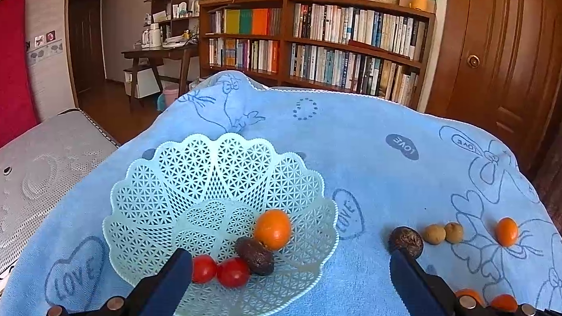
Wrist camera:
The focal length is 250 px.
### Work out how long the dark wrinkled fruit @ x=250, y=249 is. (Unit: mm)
40 mm

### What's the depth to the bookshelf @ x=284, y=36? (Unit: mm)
1293 mm

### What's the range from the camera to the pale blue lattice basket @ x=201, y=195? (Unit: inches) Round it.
11 in

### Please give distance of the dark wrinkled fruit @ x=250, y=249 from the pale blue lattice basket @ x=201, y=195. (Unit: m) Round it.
0.11 m

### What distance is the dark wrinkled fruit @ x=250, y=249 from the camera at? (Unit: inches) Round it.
8 in

